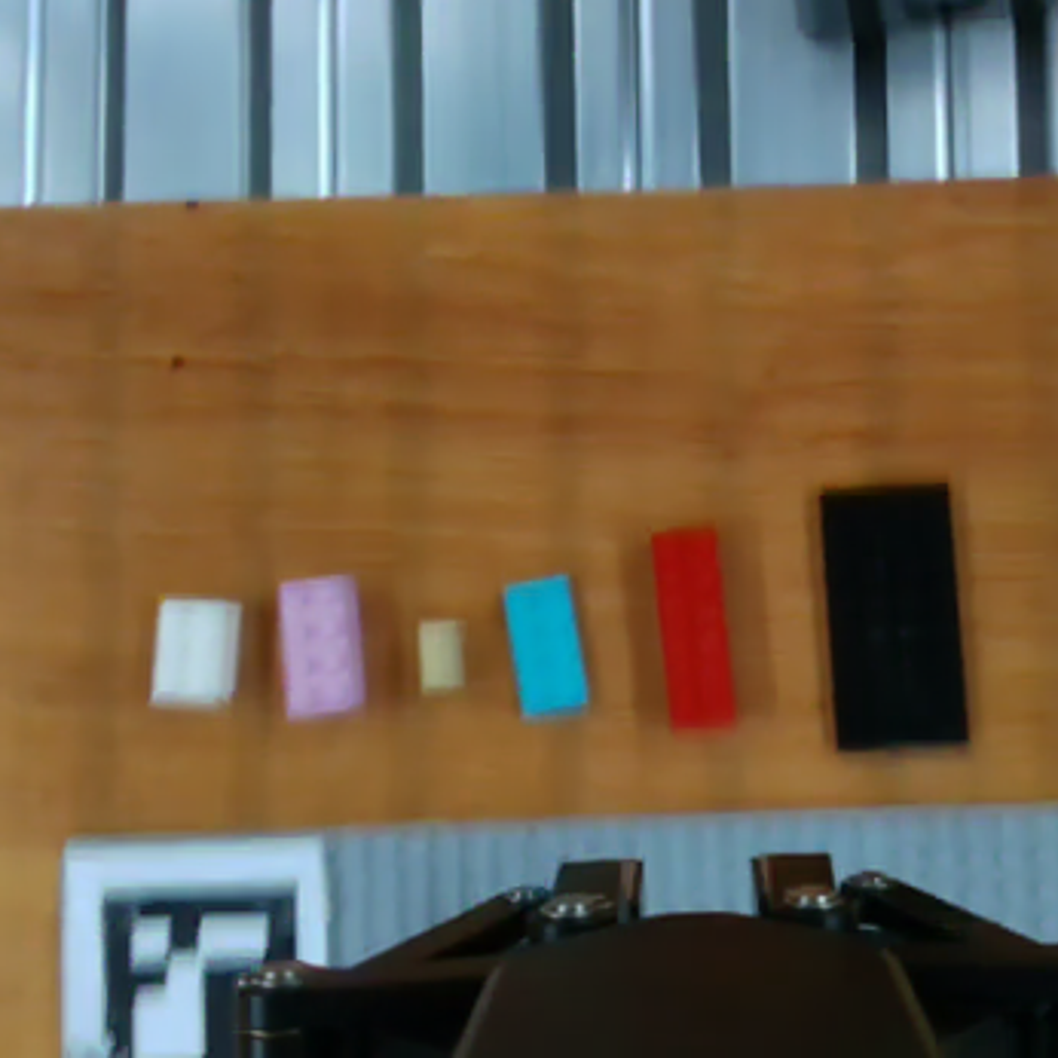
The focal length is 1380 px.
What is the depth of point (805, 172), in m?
0.354
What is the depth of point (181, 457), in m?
0.360
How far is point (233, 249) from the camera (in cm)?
36.2
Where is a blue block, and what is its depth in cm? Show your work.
Position in the image: (545, 640)
Edge pixels: (535, 583), (557, 712)
Apparent size = sqrt((557 - 535)**2 + (712 - 583)**2) = 131 px
Real size ~ 3.3 cm
Distance = focal length * real size / apparent size = 1380 * 3.3 / 131 = 34.8 cm
